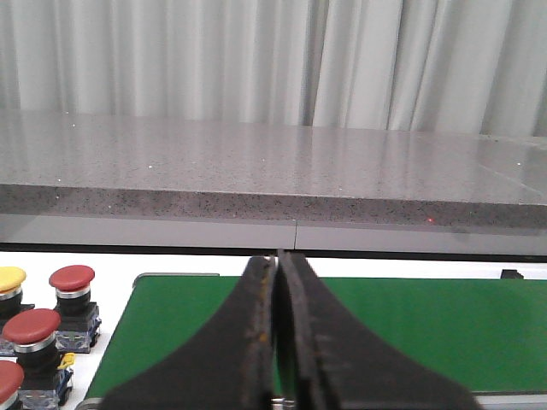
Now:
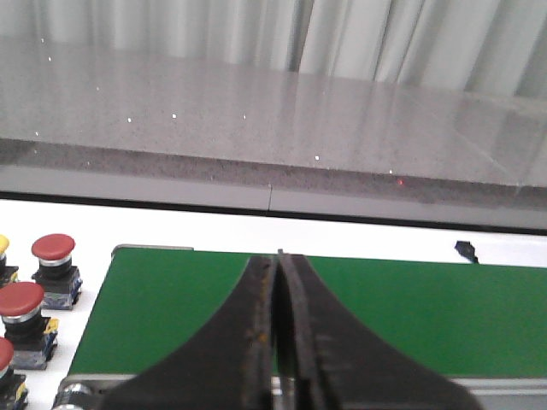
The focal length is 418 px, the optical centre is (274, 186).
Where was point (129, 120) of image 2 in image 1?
[150, 166]
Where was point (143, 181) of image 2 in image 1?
[164, 223]
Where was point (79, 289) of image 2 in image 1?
[98, 330]
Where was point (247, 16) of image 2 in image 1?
[260, 77]
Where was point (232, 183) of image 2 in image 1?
[255, 219]
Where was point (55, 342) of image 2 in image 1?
[69, 384]
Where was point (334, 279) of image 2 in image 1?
[375, 299]
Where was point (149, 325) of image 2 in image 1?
[174, 348]
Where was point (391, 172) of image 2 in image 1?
[419, 198]
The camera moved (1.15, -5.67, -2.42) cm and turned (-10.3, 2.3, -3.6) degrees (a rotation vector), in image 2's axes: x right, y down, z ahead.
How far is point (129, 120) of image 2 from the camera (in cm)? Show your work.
Match in image 1: (150, 166)
Lens distortion: small
Corrected for the turn = (150, 166) rotated by (10.3, -2.3, 3.6) degrees = (132, 80)
Disparity in y = 80 − 120 = -40 px
Pixels from centre = 80 − 186 = -106 px
Depth = (focal length × move down − pixels from centre × move ahead) ÷ disparity = (418 × (-5.67) − (-106) × (-2.42)) ÷ (-40) = (-2370.06 − 256.52) ÷ (-40) = -2626.58 ÷ (-40) = 65.7 cm
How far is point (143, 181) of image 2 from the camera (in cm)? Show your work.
Match in image 1: (164, 223)
Lens distortion: small
Corrected for the turn = (164, 223) rotated by (10.3, -2.3, 3.6) degrees = (146, 140)
Disparity in y = 140 − 181 = -41 px
Pixels from centre = 140 − 186 = -46 px
Depth = (focal length × move down − pixels from centre × move ahead) ÷ disparity = (418 × (-5.67) − (-46) × (-2.42)) ÷ (-41) = (-2370.06 − 111.32) ÷ (-41) = -2481.38 ÷ (-41) = 60.5 cm
